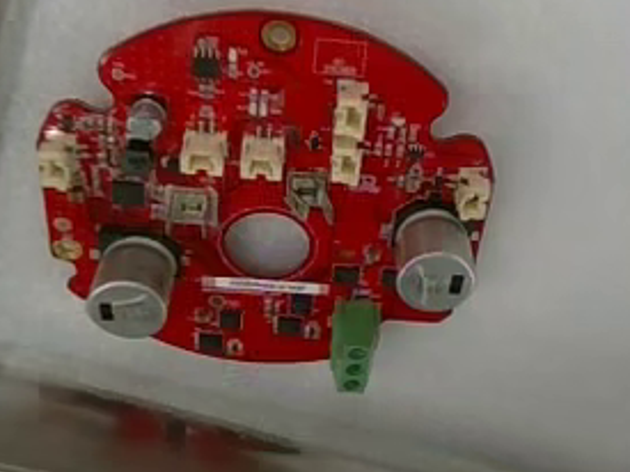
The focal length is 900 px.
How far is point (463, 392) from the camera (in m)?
0.228
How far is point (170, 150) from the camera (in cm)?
17.7
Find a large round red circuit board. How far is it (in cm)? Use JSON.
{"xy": [349, 140], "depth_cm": 17.3}
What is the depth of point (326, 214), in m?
0.187
